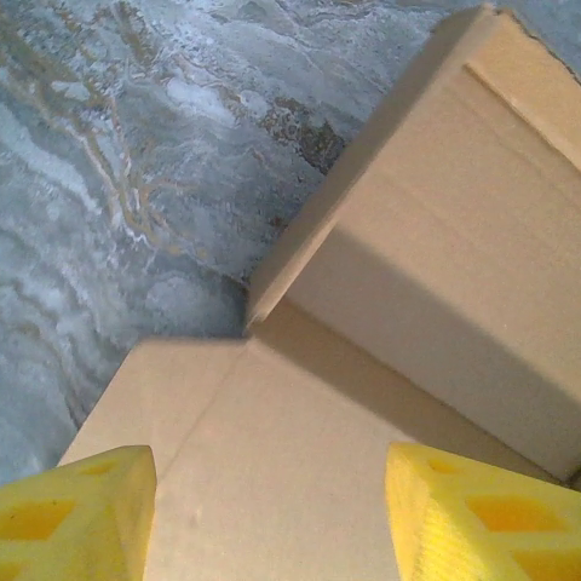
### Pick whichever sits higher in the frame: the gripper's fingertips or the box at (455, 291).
The box at (455, 291).

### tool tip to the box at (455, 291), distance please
234 mm.

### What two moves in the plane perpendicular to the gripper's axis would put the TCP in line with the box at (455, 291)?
Right: 116 mm; down: 54 mm.

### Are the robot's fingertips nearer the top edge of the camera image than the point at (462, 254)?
No.

